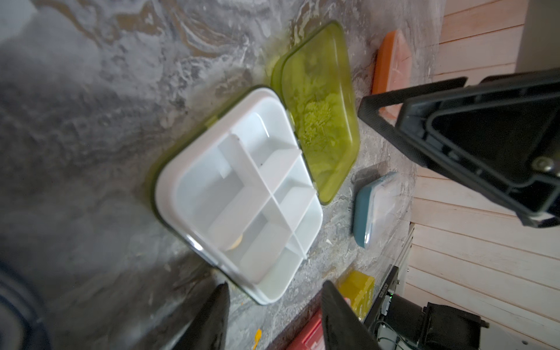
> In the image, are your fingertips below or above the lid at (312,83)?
below
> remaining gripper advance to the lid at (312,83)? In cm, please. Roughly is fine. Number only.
8
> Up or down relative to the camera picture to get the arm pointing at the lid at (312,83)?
up
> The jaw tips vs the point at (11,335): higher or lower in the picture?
higher
